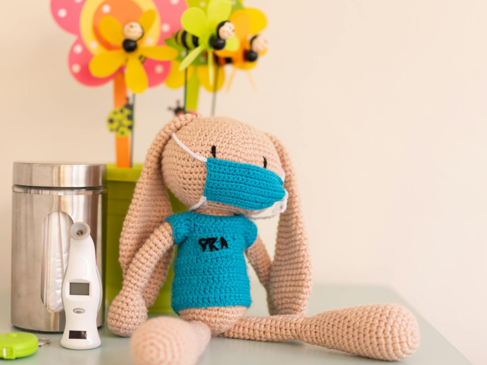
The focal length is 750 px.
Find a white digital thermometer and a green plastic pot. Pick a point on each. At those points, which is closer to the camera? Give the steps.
White digital thermometer: pixel (81, 291), depth ≈ 83.8 cm
Green plastic pot: pixel (113, 230), depth ≈ 98.7 cm
Compare the depths: 83.8 < 98.7
Answer: white digital thermometer
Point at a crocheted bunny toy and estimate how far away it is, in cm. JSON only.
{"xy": [217, 251], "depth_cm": 87.9}
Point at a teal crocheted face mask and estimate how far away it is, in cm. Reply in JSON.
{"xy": [239, 184], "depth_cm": 85.6}
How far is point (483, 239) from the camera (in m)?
1.203
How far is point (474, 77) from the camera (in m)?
1.181
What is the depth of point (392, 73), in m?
1.191
